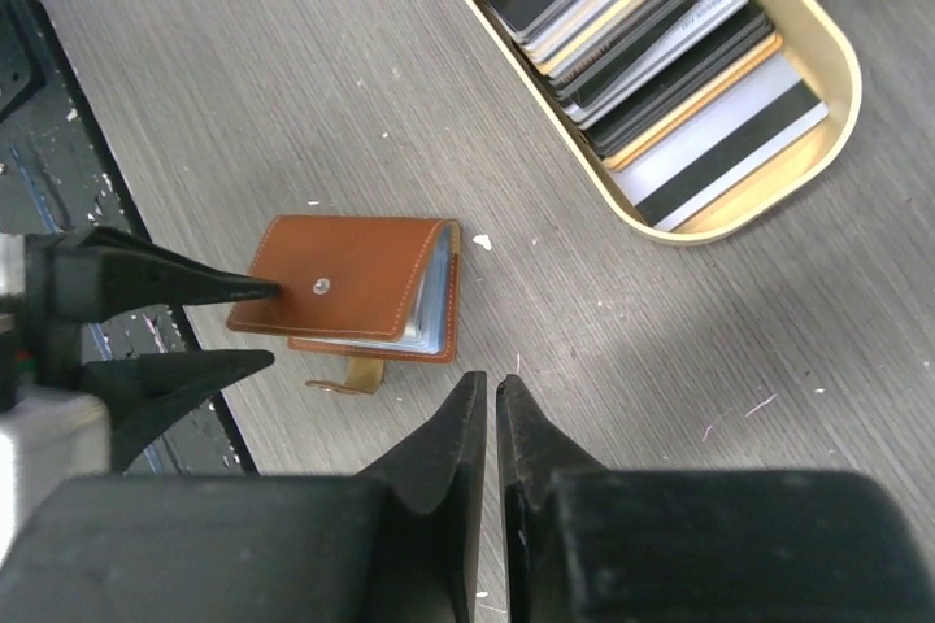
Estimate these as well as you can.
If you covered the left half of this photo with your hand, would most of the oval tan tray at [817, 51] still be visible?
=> yes
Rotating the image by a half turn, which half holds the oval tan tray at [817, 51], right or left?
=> left
